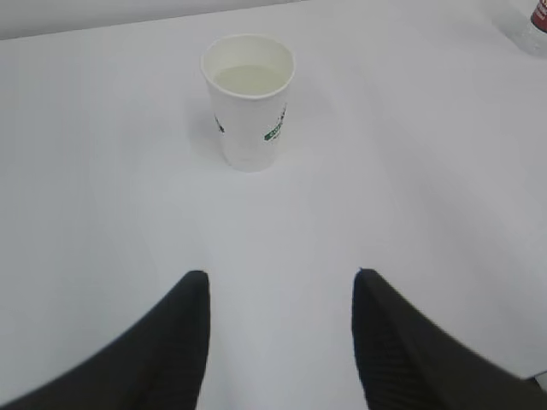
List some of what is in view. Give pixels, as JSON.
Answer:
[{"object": "paper cup", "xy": [249, 102]}]

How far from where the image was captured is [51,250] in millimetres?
338

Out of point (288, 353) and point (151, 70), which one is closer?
point (288, 353)

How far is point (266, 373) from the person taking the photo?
0.294 metres

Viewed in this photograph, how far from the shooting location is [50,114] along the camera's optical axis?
0.422 m

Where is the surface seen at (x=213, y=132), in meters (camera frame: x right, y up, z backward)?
(-0.063, 0.061, -0.423)

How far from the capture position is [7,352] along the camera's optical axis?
29.2 cm

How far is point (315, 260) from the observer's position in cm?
34.9

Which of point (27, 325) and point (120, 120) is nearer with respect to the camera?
point (27, 325)

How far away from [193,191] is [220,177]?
1.15 inches

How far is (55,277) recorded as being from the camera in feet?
1.068

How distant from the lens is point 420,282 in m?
0.344

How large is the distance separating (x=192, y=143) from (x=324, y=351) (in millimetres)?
227

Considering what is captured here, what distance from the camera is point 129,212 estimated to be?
1.191 feet

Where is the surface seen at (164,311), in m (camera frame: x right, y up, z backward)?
(-0.024, -0.025, -0.090)

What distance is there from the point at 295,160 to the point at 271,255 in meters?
0.107

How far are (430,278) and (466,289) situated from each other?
29 mm
